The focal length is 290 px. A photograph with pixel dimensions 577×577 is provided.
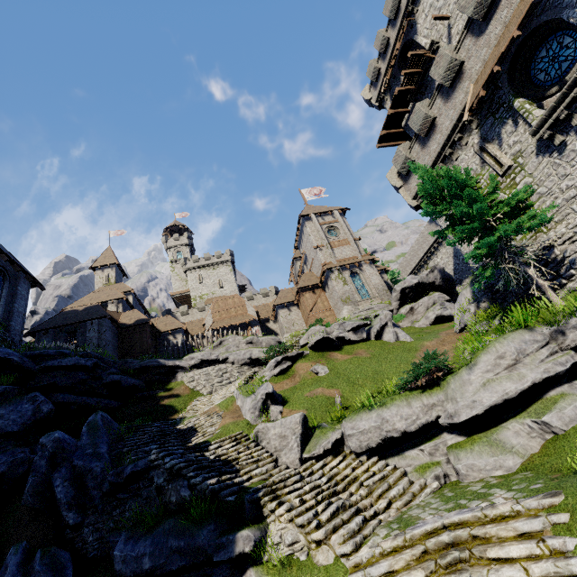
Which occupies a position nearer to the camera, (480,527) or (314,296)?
(480,527)

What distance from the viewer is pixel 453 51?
54.0 feet

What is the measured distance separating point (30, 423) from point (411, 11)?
4049cm

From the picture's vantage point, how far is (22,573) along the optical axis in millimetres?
9094

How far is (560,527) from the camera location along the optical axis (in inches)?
182

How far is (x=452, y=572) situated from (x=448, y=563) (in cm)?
11

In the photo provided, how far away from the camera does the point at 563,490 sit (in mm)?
5059

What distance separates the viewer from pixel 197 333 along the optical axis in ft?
124

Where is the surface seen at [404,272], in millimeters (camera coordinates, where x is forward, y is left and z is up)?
(46094, -18510, 2521)

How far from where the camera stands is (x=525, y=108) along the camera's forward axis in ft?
45.6

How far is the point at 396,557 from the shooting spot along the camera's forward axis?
220 inches

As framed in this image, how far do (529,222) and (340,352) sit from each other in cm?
1277

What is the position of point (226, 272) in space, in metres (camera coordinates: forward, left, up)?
(64.19, 13.74, 3.51)

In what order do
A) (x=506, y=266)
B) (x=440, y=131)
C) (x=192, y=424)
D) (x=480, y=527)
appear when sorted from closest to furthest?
(x=480, y=527), (x=506, y=266), (x=192, y=424), (x=440, y=131)

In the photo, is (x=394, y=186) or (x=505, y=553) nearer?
(x=505, y=553)

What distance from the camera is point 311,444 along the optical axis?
10.9 meters

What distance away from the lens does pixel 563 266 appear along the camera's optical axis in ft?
44.1

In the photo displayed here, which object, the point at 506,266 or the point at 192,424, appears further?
the point at 192,424

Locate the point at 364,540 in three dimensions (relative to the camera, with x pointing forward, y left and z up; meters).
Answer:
(6.57, -1.73, -5.74)

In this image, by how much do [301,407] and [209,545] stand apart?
7684mm

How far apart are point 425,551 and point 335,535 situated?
205 centimetres

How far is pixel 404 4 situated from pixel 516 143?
2074cm

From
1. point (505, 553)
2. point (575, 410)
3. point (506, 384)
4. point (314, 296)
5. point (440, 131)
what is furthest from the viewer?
point (314, 296)
